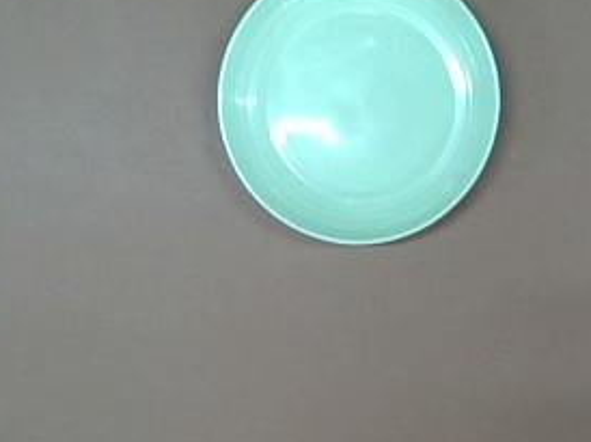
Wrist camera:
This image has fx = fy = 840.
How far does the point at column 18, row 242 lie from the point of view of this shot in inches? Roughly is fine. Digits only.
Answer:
26
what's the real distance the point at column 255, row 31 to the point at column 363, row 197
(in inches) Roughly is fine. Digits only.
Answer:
5
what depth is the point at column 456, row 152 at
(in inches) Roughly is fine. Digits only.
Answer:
24
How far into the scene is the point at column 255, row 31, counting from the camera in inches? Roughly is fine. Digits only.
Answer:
24
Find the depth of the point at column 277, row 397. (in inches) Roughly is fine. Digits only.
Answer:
25
